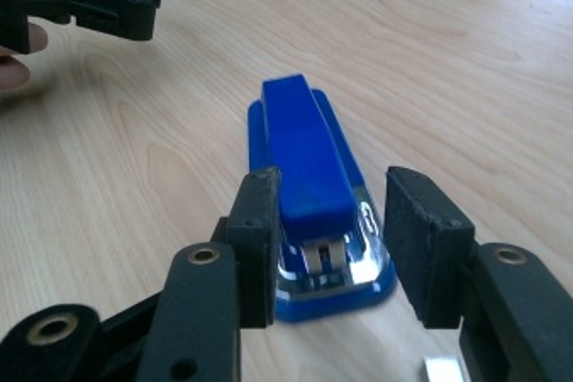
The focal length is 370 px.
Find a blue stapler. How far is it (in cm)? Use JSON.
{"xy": [336, 272], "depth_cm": 14.3}
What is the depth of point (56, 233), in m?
0.191
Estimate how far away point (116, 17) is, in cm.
23.0
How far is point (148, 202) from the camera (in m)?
0.197
